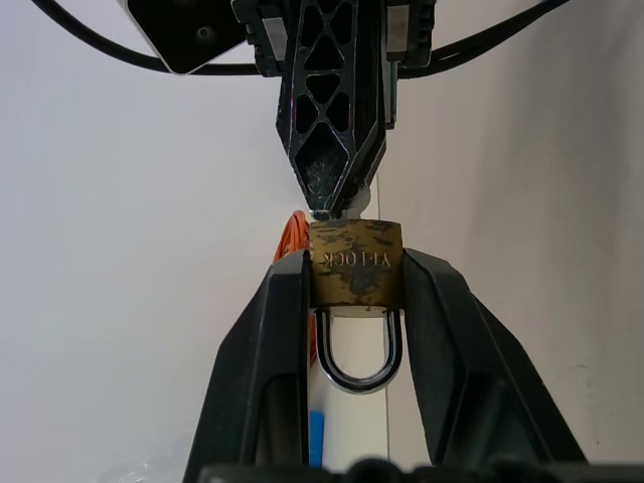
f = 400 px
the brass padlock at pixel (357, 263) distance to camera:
9.3 centimetres.
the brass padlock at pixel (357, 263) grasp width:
2.1 centimetres.
